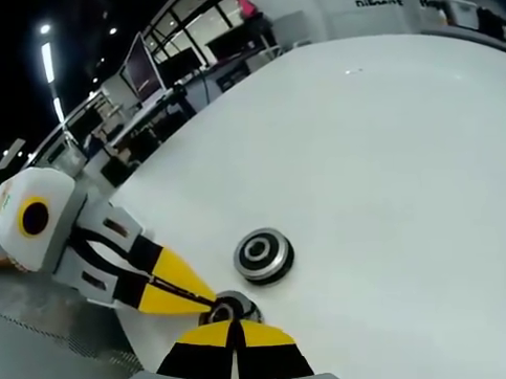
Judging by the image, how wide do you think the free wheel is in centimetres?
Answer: 4.0
